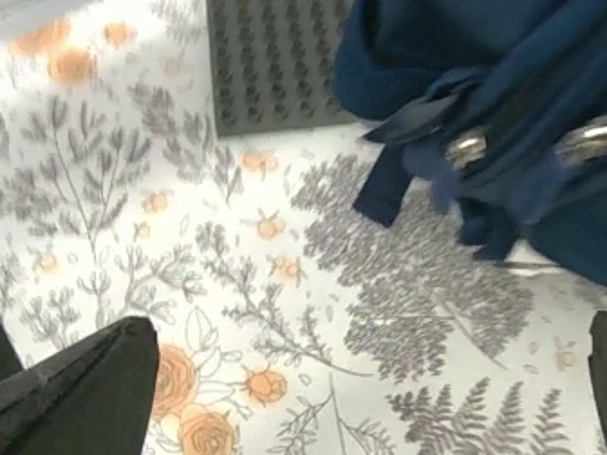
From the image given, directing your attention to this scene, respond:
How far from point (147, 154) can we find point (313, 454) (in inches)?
8.14

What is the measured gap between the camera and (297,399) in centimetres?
40.6

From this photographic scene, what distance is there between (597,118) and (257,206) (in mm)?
270

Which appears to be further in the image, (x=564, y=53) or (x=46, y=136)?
(x=46, y=136)

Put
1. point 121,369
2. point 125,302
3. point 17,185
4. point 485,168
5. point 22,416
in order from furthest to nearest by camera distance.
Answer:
point 17,185
point 125,302
point 485,168
point 121,369
point 22,416

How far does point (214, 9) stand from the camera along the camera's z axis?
528 millimetres

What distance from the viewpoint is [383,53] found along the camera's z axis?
278 millimetres

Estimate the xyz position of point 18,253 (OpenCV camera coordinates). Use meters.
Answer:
(-0.158, 0.015, 0.454)

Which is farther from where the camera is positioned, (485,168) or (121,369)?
(485,168)

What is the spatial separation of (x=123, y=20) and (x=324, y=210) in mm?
198

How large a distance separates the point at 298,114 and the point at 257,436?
7.65 inches

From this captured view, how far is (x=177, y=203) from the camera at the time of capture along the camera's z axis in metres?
0.465

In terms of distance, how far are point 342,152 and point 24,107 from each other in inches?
7.88

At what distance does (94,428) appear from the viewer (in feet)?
0.393

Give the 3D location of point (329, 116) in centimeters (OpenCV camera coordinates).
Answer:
(1.7, -6.8, 48.2)

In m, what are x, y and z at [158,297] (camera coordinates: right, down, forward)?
(-0.079, 0.038, 0.437)

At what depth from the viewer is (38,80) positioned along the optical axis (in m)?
0.513

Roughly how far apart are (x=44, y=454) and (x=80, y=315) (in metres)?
0.343

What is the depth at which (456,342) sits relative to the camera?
1.367 ft

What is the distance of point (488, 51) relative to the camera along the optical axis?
23.9 centimetres

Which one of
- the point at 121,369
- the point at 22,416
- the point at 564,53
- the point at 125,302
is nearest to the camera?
the point at 22,416

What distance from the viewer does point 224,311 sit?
1.416 ft

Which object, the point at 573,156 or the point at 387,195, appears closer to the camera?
the point at 573,156
